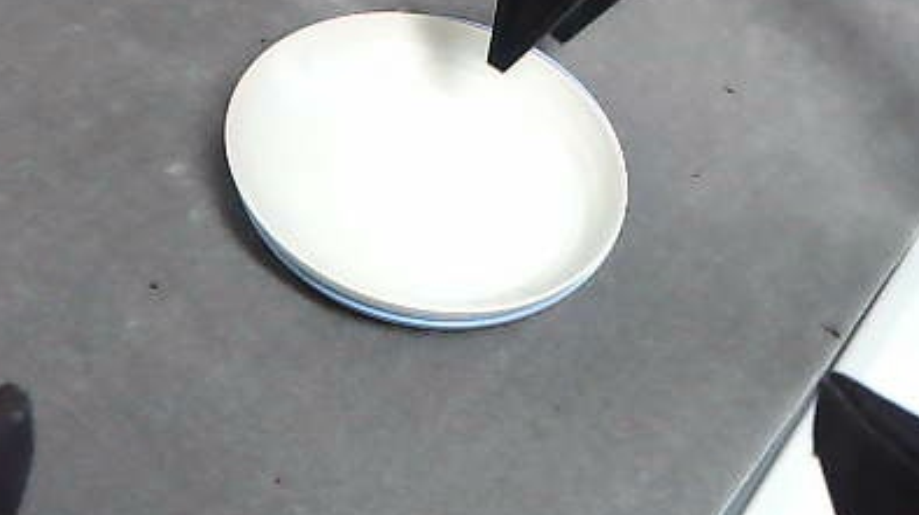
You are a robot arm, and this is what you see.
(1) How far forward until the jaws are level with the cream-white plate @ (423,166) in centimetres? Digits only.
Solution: 40.3
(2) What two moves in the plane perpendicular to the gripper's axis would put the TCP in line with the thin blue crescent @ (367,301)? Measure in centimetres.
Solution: 2.9 to the left; 16.2 down
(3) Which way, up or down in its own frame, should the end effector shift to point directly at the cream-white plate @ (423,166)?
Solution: down
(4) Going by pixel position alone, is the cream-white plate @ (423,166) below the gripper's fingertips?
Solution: no
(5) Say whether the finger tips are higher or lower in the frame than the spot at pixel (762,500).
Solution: higher
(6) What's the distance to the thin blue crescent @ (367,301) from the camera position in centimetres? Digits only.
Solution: 48.6
